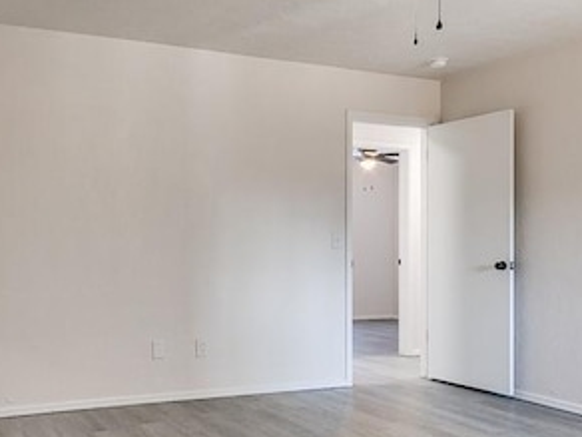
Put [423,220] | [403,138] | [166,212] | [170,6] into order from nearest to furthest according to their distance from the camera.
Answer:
1. [170,6]
2. [166,212]
3. [423,220]
4. [403,138]

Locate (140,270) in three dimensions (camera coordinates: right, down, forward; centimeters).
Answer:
(-105, 36, 461)

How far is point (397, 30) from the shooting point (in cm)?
448

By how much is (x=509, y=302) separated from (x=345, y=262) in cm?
122

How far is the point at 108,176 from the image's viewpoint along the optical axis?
4501 millimetres

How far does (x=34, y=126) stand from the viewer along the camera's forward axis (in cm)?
426

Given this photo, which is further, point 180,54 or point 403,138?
point 403,138

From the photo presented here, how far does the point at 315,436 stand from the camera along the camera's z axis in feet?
13.1

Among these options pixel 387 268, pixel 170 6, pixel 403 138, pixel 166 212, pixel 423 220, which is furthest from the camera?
pixel 387 268

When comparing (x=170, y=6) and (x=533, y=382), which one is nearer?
(x=170, y=6)

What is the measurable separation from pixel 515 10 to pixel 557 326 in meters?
2.15

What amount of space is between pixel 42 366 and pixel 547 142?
3784mm

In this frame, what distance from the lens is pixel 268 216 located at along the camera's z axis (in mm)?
5149

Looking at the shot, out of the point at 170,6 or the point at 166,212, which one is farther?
the point at 166,212

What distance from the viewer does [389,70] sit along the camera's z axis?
5601 millimetres

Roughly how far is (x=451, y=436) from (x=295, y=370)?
1.47 m

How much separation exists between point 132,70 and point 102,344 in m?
1.89

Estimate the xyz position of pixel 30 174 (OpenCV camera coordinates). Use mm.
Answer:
(-1695, -286, 4233)

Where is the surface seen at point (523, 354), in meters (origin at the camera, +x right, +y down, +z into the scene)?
(1.65, 0.98, 5.14)

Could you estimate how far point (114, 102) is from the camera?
4.54m

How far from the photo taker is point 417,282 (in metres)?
7.11

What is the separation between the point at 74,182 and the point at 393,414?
2617mm

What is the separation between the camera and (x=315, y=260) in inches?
211
